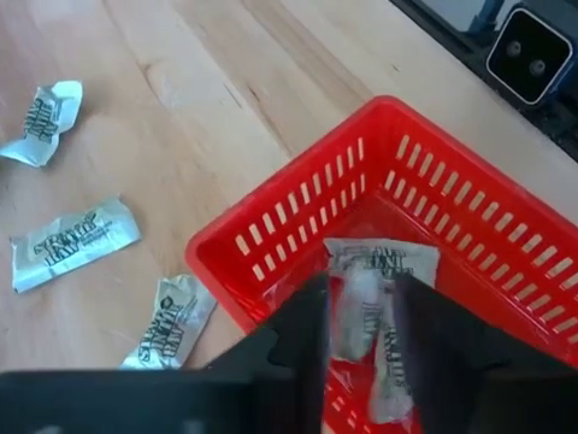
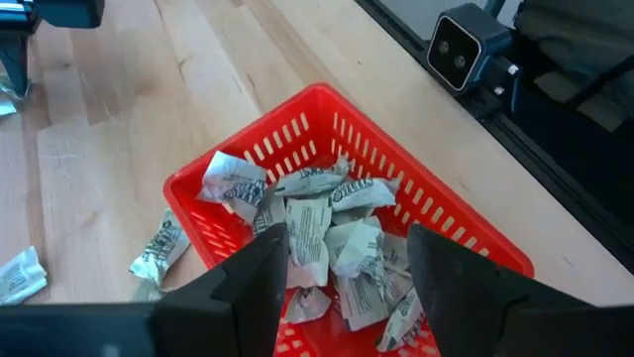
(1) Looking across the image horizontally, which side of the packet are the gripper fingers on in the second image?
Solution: Right.
